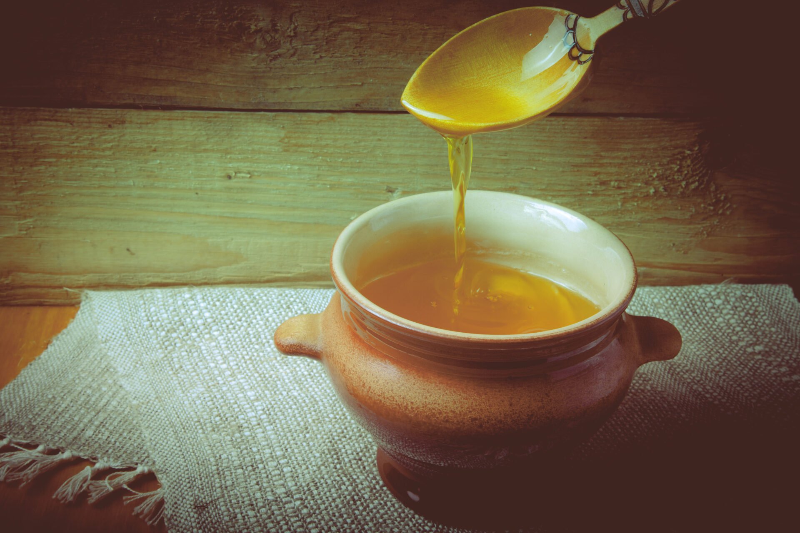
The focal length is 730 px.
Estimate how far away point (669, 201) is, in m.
0.439
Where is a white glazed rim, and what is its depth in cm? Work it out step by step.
Location: (450, 334)
Opposite edges: (330, 265), (635, 288)
Apparent span = √((635 - 330)² + (288 - 265)²) = 306 px
Actual span ≈ 11.1 cm
Depth = focal length · actual span / apparent span = 730 · 11.1 / 306 = 26.5 cm
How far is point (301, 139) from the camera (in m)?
0.415
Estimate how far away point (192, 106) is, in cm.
39.9
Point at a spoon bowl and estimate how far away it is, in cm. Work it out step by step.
Location: (498, 74)
Opposite edges: (408, 109), (571, 44)
Apparent span = √((571 - 408)² + (109 - 44)²) = 175 px
Actual span ≈ 7.5 cm
Depth = focal length · actual span / apparent span = 730 · 7.5 / 175 = 31.3 cm
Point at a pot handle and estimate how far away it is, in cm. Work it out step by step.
Location: (656, 338)
Opposite edges: (628, 315), (674, 355)
Apparent span = √((674 - 628)² + (355 - 315)²) = 61 px
Actual span ≈ 2.5 cm
Depth = focal length · actual span / apparent span = 730 · 2.5 / 61 = 29.9 cm
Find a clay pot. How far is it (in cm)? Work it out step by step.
Location: (477, 373)
Opposite edges: (281, 351), (672, 325)
Apparent span = √((672 - 281)² + (351 - 325)²) = 392 px
Actual span ≈ 14.6 cm
Depth = focal length · actual span / apparent span = 730 · 14.6 / 392 = 27.2 cm
